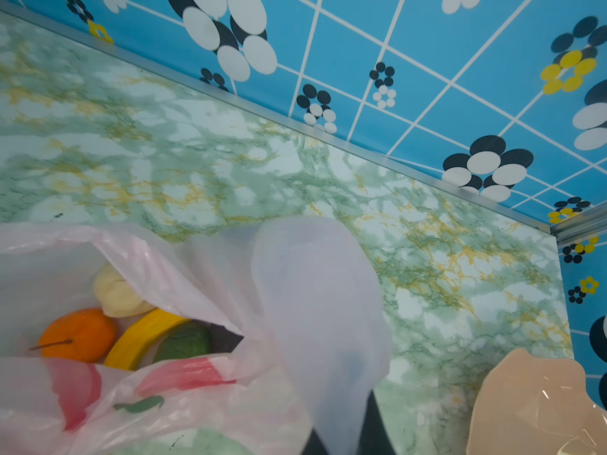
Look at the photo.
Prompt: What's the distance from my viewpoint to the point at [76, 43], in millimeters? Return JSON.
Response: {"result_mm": 461}

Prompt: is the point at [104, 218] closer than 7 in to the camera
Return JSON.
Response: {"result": false}

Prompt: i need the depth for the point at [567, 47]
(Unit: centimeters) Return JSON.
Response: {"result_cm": 25.0}

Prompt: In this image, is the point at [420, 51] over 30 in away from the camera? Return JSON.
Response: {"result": false}

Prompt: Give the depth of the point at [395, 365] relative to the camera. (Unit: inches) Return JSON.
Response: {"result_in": 13.2}

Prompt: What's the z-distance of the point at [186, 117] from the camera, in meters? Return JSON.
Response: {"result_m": 0.438}

